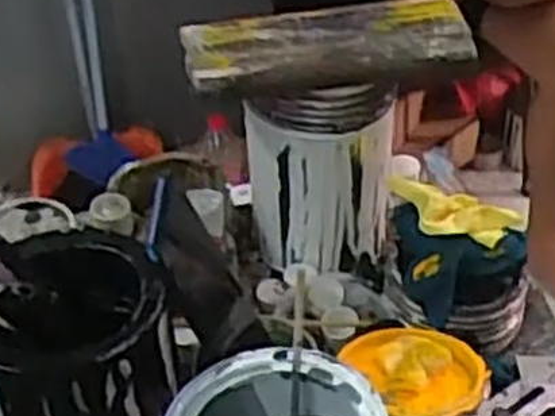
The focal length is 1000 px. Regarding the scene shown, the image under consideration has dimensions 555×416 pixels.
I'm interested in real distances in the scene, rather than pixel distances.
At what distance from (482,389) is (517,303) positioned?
0.096 metres

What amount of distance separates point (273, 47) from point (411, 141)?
1.372 metres

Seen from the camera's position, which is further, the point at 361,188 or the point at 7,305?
the point at 361,188

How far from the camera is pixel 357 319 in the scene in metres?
0.718

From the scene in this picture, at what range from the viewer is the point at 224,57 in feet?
2.293

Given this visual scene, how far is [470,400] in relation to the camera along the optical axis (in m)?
0.617

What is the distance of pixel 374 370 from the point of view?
0.667 metres

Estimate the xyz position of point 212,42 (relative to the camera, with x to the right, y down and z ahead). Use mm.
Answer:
(-44, -114, 714)

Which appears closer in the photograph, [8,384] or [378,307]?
[8,384]

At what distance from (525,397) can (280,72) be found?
10.87 inches

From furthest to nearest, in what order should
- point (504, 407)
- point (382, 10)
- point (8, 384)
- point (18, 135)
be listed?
point (18, 135)
point (382, 10)
point (504, 407)
point (8, 384)

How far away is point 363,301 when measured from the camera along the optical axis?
29.25 inches

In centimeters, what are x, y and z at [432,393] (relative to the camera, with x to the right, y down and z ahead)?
(9.9, 11.9, 63.1)

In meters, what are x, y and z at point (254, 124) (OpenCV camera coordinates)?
(-0.016, -0.060, 0.735)

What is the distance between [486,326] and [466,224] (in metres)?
0.075

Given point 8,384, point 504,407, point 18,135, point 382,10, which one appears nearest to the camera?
point 8,384

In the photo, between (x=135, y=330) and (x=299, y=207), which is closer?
(x=135, y=330)

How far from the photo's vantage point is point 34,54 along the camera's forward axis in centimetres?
216.8

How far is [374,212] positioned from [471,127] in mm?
1402

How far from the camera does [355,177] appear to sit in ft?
2.410

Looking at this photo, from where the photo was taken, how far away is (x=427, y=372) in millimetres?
637

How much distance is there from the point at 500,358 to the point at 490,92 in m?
1.463

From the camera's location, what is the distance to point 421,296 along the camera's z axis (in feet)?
2.273
